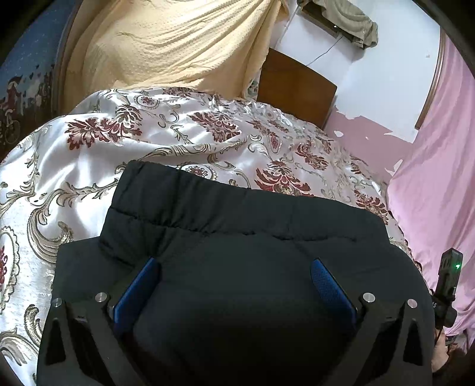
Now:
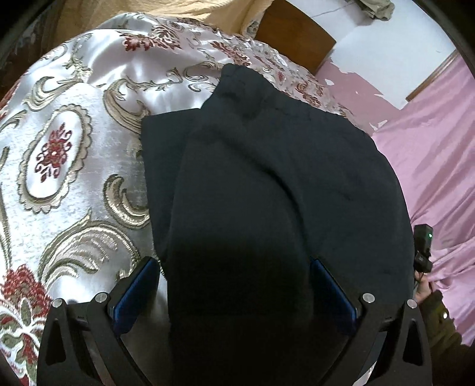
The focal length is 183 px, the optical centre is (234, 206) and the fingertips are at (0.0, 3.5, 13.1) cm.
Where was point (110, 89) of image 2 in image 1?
[41, 208]
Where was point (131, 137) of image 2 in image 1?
[46, 269]
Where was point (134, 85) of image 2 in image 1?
[72, 193]
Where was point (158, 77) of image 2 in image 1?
[103, 177]
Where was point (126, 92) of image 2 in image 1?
[53, 210]
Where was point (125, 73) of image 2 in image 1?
[66, 178]
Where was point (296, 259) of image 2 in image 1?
out of view
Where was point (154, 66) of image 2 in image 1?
[101, 164]
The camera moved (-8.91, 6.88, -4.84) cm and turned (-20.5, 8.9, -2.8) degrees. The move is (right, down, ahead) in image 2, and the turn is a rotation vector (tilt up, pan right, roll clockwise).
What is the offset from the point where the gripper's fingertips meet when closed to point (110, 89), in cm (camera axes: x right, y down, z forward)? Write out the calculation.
Match in image 1: (41, 208)
Lens distortion: too large to triangulate
Depth ≈ 11.3 cm
Right of the camera ≈ -11.5 cm
Down from the camera ≈ -10.9 cm
From the fingertips = (right, down, depth) - fingertips = (-11.5, -10.9, 11.3) - (0.0, 3.5, 13.1) = (-11.5, -14.4, -1.8) cm
If I closed now, would that point be between the fingertips? no
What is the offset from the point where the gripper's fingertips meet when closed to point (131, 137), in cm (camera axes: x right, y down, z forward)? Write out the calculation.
Match in image 1: (46, 269)
Lens distortion: too large to triangulate
Depth ≈ 11.4 cm
Right of the camera ≈ -7.8 cm
Down from the camera ≈ -5.2 cm
From the fingertips = (right, down, depth) - fingertips = (-7.8, -5.2, 11.4) - (0.0, 3.5, 13.1) = (-7.8, -8.7, -1.7) cm
If I closed now, would that point be between the fingertips? no
